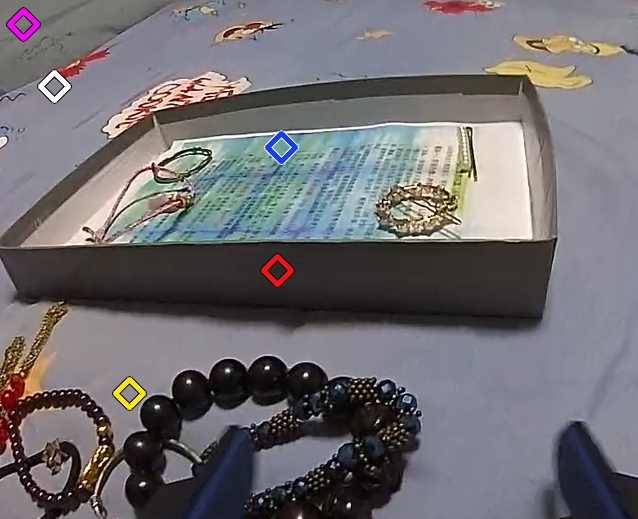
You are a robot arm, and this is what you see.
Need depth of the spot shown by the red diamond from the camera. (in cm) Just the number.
19.5

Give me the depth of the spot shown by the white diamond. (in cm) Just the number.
68.9

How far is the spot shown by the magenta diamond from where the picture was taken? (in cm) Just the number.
84.4

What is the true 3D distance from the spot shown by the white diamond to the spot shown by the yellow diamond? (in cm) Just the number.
69.1

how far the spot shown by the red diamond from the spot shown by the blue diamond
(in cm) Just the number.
17.5

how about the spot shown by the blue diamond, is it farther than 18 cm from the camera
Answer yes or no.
yes

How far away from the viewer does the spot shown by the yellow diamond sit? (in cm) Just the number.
19.1

